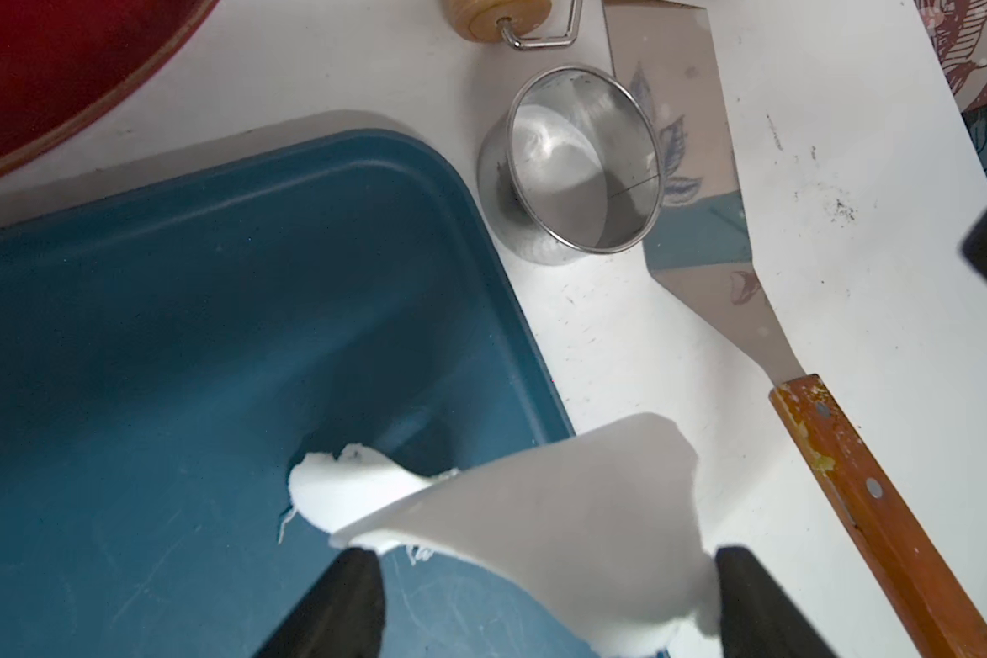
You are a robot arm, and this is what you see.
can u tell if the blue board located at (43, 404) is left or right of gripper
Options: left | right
left
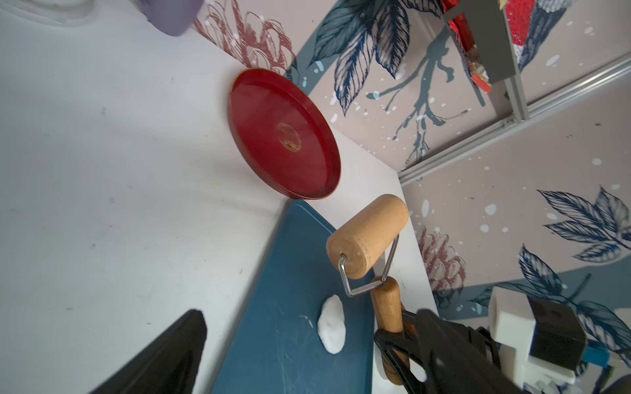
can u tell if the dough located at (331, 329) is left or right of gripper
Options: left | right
right
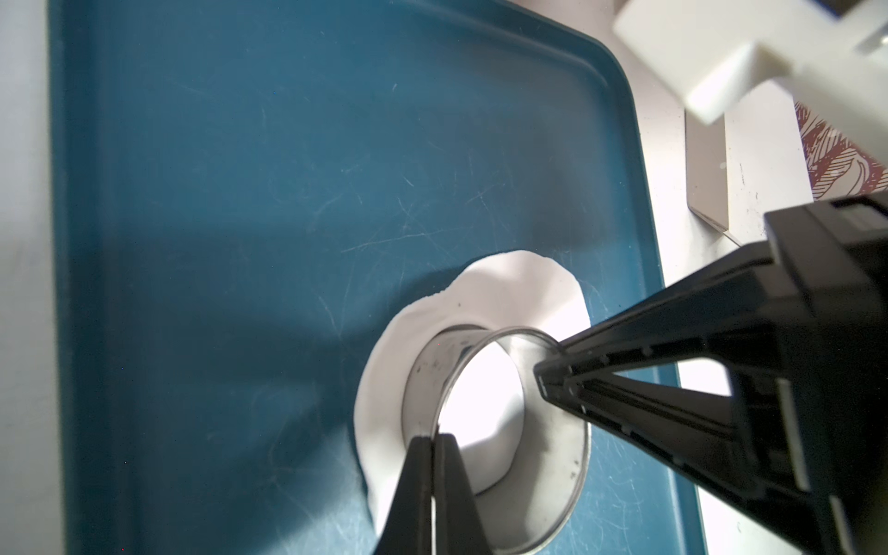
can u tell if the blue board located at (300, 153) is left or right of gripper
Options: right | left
left
